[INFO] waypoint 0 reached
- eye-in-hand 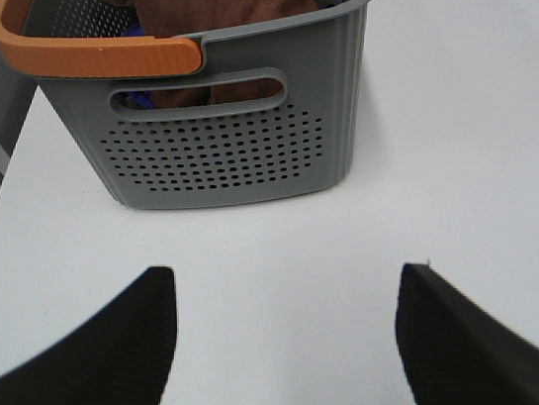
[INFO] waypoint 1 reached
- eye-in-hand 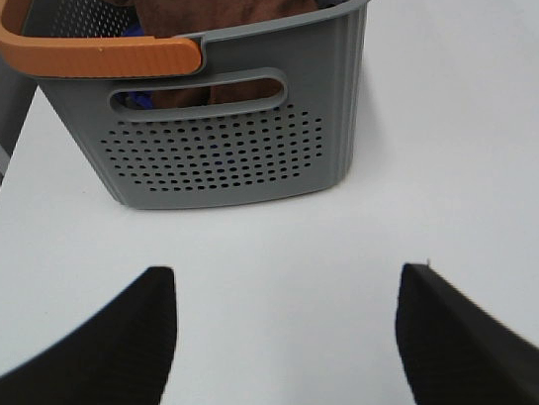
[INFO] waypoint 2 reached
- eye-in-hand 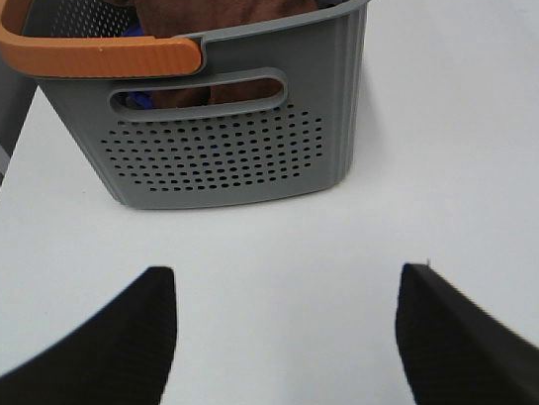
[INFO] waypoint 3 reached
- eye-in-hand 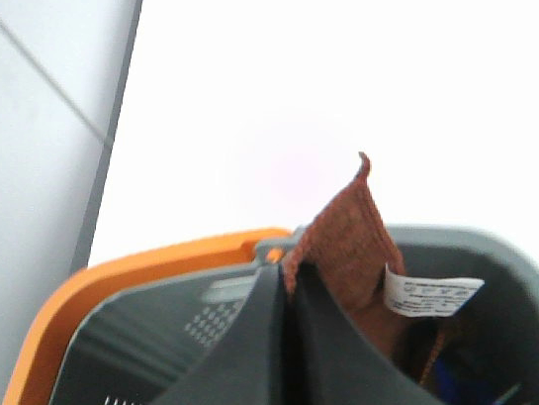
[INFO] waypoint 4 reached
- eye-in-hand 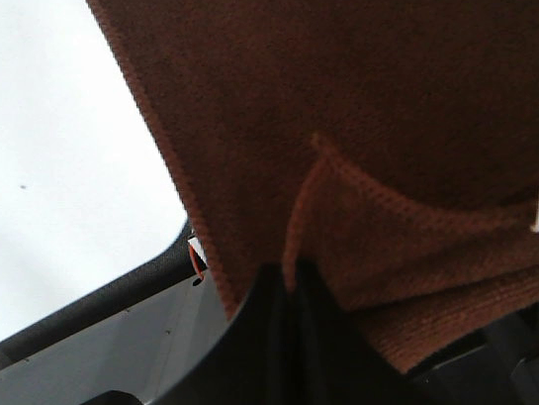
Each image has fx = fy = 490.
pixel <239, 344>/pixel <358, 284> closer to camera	pixel <239, 344>
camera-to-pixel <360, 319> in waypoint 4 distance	4.8 inches
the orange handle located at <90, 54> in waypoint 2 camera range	11.6 inches
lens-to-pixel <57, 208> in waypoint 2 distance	18.5 inches
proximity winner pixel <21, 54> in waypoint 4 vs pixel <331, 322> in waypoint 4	pixel <331, 322> in waypoint 4
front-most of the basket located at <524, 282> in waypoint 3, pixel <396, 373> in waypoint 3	pixel <396, 373> in waypoint 3
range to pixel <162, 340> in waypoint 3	13.7 inches
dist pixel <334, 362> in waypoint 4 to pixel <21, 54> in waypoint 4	9.2 inches
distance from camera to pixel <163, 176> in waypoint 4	10.6 inches
